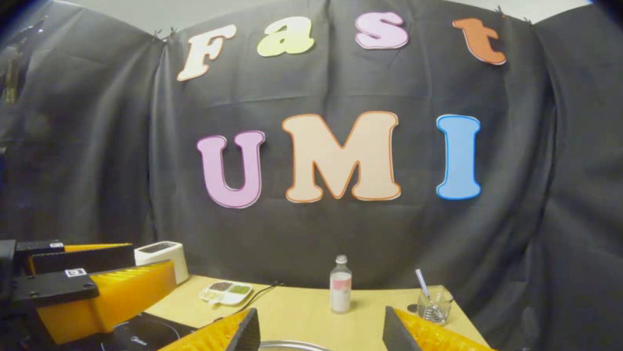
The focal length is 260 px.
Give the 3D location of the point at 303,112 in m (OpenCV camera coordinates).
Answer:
(-0.027, -0.239, 0.811)

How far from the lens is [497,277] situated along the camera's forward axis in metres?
0.659

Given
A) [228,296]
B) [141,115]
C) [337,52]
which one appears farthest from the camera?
[141,115]

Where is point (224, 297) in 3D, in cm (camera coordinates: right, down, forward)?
(-26.2, 39.6, 62.0)

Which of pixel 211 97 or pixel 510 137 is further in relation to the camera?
pixel 211 97

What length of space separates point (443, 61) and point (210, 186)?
3.218 ft

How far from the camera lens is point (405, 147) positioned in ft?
2.430

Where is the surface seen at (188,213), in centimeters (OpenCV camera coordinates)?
(-48.2, 15.2, 87.9)

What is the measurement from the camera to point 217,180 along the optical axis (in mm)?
857

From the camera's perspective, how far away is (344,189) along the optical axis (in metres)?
0.775

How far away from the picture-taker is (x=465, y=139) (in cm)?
70.1

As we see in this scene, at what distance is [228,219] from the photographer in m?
0.846

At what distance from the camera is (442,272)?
71.0 cm

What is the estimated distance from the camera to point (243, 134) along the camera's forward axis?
84.2 centimetres

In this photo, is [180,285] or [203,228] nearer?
[180,285]

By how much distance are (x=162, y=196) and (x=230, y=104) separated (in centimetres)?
50.5

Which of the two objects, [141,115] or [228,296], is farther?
[141,115]

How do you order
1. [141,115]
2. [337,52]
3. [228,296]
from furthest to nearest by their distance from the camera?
[141,115]
[337,52]
[228,296]

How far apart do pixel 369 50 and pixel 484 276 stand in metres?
1.010

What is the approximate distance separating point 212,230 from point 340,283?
52.8cm

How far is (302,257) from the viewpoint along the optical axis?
2.618ft

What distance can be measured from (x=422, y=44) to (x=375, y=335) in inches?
41.47

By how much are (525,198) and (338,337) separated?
31.93 inches
